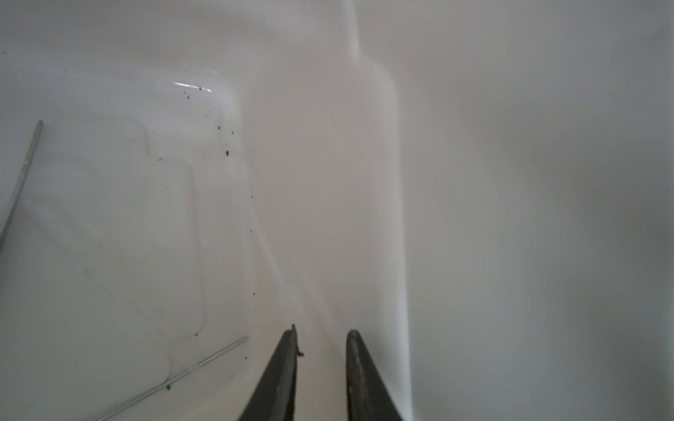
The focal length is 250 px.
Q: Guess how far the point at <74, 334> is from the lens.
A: Looks like 11.0 cm.
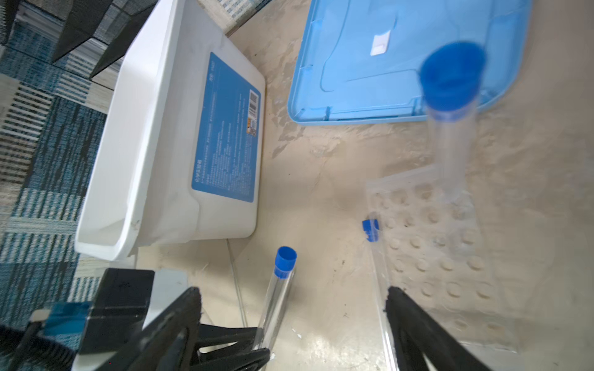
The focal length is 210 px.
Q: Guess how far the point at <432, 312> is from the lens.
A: Looks like 17.8 cm.
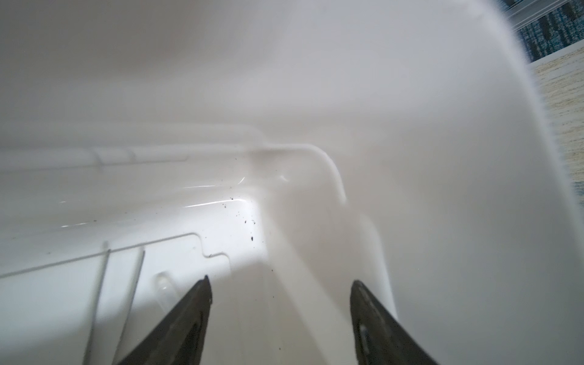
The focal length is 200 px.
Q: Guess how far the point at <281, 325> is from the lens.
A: Looks like 18.2 cm.
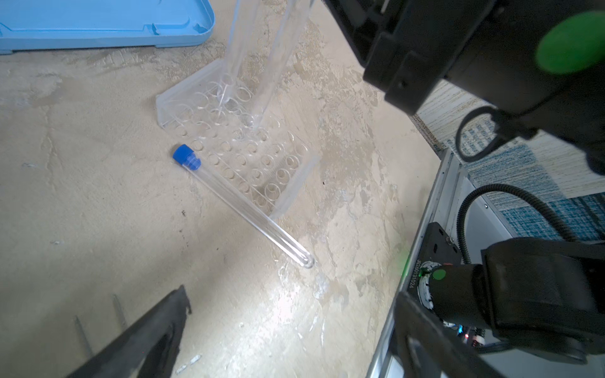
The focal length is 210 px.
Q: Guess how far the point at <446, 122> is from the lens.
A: Looks like 44.0 cm.
